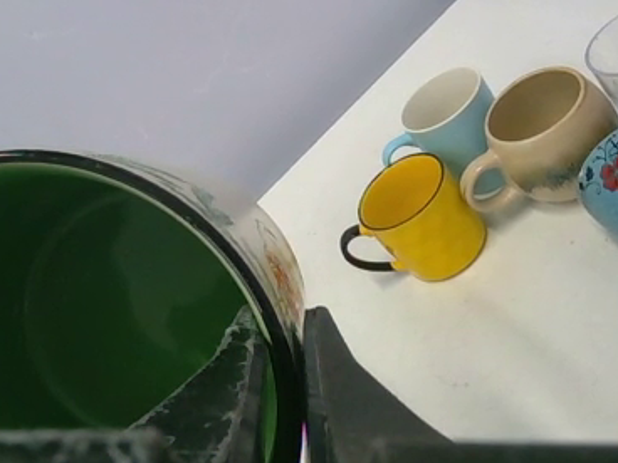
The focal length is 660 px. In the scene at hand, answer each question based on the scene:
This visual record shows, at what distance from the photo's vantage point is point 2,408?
0.17 m

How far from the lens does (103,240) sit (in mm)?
180

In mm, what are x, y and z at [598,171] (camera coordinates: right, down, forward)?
(202, -42, 460)

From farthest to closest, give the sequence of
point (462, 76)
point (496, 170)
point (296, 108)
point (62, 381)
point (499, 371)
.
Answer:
point (296, 108), point (462, 76), point (496, 170), point (499, 371), point (62, 381)

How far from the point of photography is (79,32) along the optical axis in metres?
0.83

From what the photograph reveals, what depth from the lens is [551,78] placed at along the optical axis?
21.52 inches

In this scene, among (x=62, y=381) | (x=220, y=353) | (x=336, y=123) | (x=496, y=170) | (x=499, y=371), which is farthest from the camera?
(x=336, y=123)

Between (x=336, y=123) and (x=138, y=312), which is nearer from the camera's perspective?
(x=138, y=312)

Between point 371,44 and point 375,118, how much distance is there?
18.6 centimetres

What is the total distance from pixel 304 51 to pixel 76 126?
34.2cm

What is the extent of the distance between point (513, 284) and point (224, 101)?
0.54 metres

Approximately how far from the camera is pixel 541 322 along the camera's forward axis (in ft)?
1.65

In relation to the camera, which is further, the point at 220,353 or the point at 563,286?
the point at 563,286

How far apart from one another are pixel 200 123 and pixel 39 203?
790 millimetres

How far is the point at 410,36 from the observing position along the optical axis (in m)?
1.01

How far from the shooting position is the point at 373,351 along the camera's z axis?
0.60 m

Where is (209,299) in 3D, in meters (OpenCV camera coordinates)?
(-0.028, 0.019, 0.181)

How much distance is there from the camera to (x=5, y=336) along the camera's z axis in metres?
0.17

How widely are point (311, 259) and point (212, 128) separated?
30.3 centimetres

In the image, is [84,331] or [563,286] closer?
[84,331]

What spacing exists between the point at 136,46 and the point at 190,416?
857mm

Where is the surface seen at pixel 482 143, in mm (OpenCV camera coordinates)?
(154, -78, 586)

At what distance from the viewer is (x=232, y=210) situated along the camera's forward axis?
0.14 metres
